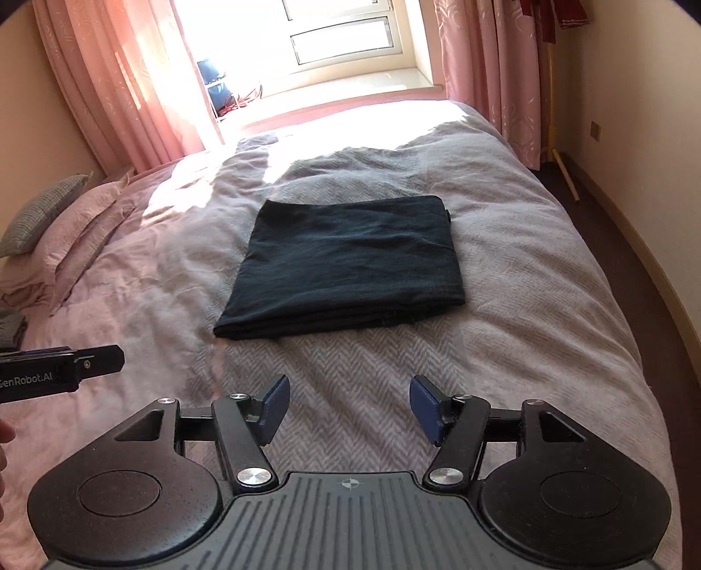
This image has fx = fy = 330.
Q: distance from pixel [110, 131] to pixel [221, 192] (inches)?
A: 60.0 in
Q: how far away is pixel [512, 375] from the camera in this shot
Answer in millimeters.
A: 289 mm
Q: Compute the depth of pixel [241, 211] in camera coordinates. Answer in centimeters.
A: 66.1 cm
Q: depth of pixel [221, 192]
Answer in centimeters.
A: 77.8 cm
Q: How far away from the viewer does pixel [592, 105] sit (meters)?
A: 1.024 m
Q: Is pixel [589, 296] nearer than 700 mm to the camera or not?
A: yes
